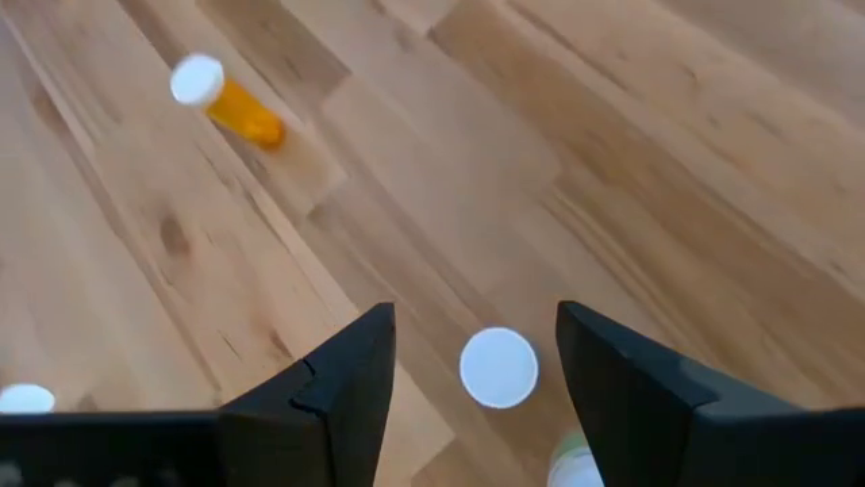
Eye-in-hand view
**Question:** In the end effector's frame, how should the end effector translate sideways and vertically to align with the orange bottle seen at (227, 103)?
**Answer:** left: 12.1 cm and up: 4.5 cm

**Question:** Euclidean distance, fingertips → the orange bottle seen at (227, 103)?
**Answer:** 19.0 cm

